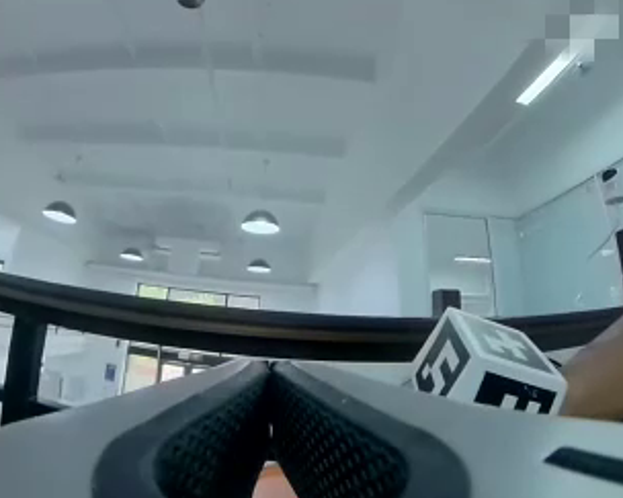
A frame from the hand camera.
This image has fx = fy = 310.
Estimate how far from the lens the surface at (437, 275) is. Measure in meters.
I'd say 4.12 metres.
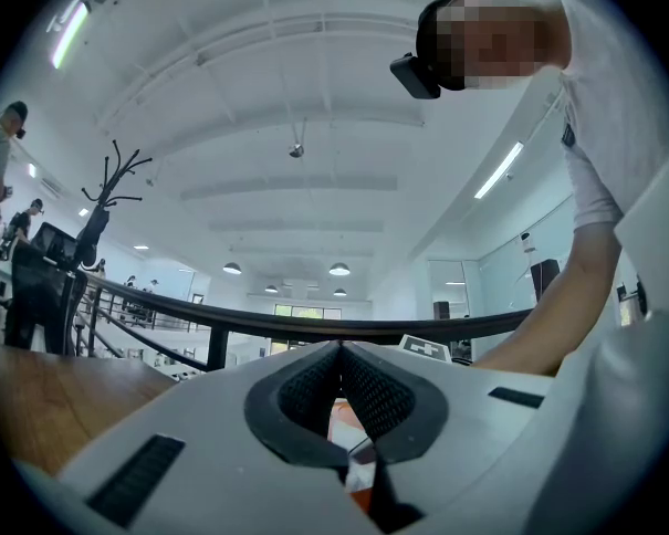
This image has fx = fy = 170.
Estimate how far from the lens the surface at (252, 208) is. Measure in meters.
I'd say 4.41 metres.
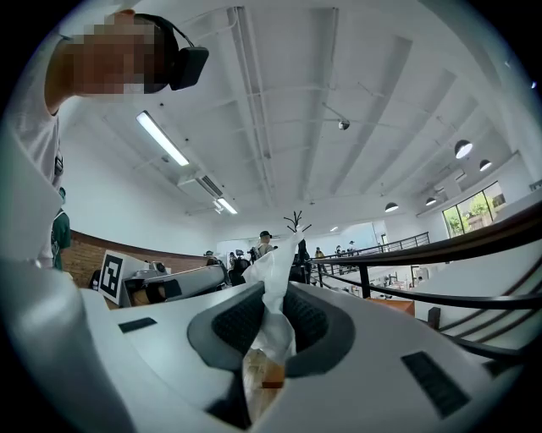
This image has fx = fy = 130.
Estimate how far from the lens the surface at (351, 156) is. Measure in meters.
I'd say 3.82 metres.
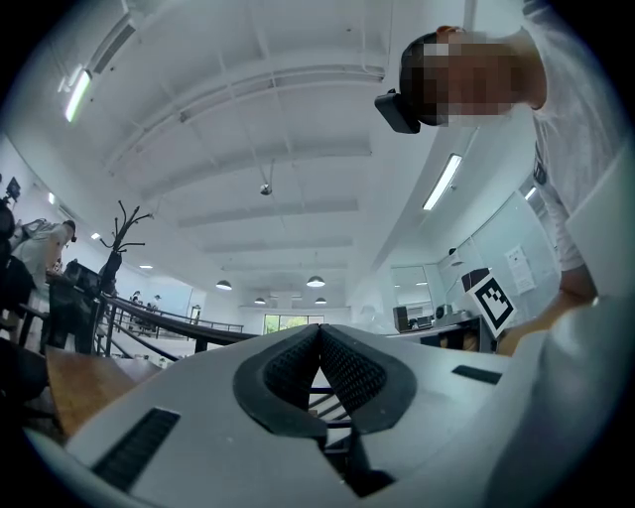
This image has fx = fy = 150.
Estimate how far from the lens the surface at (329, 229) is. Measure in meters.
I'd say 4.74 metres.
